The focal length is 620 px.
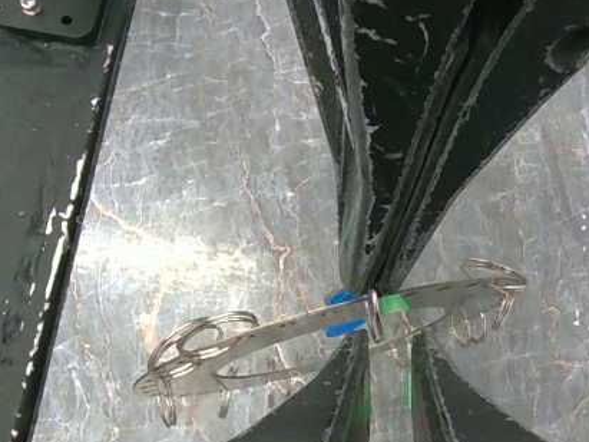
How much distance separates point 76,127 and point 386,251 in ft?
0.961

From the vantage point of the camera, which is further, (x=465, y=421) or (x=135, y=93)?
(x=135, y=93)

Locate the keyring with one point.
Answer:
(267, 337)

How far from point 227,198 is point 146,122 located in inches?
2.59

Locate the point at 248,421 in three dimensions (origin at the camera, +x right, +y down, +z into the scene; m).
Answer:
(-0.023, 0.106, 0.328)

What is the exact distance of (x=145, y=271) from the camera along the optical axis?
0.354 m

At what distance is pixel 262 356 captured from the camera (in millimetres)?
337

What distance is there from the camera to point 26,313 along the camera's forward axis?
1.139ft

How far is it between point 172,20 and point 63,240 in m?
0.150

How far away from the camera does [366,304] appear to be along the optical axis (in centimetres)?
15.1

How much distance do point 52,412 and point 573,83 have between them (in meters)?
0.366

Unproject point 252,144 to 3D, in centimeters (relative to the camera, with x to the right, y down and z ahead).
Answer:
(-2.3, -4.4, 37.9)

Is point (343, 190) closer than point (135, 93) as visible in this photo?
Yes

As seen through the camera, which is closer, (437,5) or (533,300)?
(437,5)

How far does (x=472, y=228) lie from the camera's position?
1.185 ft

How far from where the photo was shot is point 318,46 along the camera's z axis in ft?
0.442

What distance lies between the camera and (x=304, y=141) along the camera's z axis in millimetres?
379

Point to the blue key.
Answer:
[344, 327]

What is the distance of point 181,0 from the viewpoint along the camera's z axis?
1.348ft
